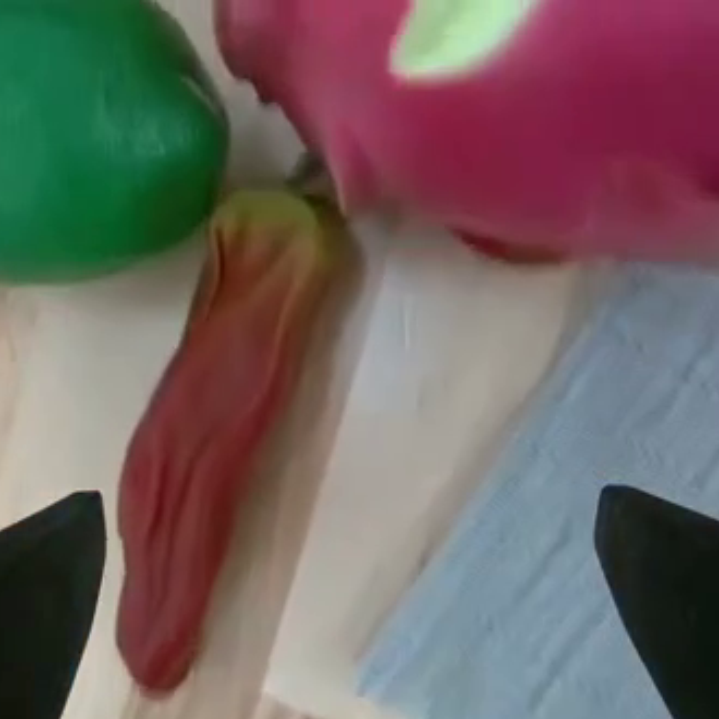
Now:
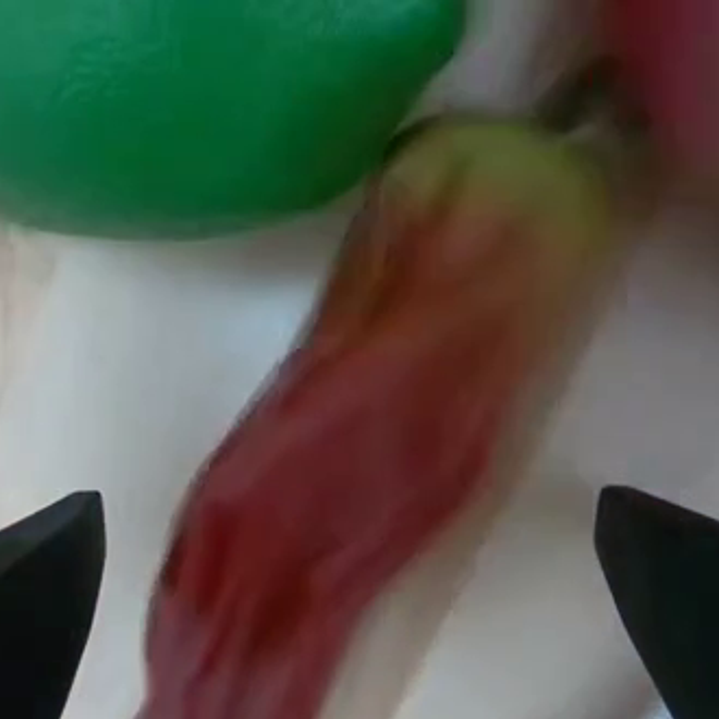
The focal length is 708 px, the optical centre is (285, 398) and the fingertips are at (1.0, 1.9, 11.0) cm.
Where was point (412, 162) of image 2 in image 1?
[220, 216]
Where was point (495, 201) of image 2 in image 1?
[267, 230]
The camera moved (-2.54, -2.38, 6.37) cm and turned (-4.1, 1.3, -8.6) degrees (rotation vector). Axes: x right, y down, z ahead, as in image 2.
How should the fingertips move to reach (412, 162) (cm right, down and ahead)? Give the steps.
Match in image 1: (220, 216)
Lens distortion: small
With the camera's turn undone = (220, 216) rotated by (4.1, -1.3, 8.6) degrees = (235, 151)
Parallax in x = 235 - 412 = -177 px
Pixels from centre = 235 - 285 = -50 px
Depth = (focal length * move right - pixels from centre * move ahead) / parallax = (708 * (-2.54) - (-50) * 6.37) / (-177) = (-1798.32 - (-318.5)) / (-177) = -1479.82 / (-177) = 8.4 cm
Right of the camera = (x - centre x) * depth / focal length = (412 - 285) * 8.4 / 708 = 1.5 cm
Down from the camera = (y - centre y) * depth / focal length = (162 - 398) * 8.4 / 708 = -2.8 cm
Offset = (right, down, depth) - fingertips = (1.5, -2.8, 8.4) - (1.0, 1.9, 11.0) = (0.5, -4.7, -2.6) cm
Would the fingertips close on that exact spot? no
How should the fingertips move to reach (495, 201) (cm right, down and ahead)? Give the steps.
Match in image 1: (267, 230)
Lens distortion: small
With the camera's turn undone = (267, 230) rotated by (4.1, -1.3, 8.6) degrees = (280, 174)
Parallax in x = 280 - 495 = -215 px
Pixels from centre = 280 - 285 = -5 px
Depth = (focal length * move right - pixels from centre * move ahead) / parallax = (708 * (-2.54) - (-5) * 6.37) / (-215) = (-1798.32 - (-31.85)) / (-215) = -1766.47 / (-215) = 8.2 cm
Right of the camera = (x - centre x) * depth / focal length = (495 - 285) * 8.2 / 708 = 2.4 cm
Down from the camera = (y - centre y) * depth / focal length = (201 - 398) * 8.2 / 708 = -2.3 cm
Offset = (right, down, depth) - fingertips = (2.4, -2.3, 8.2) - (1.0, 1.9, 11.0) = (1.4, -4.2, -2.8) cm
Would the fingertips close on that exact spot? no
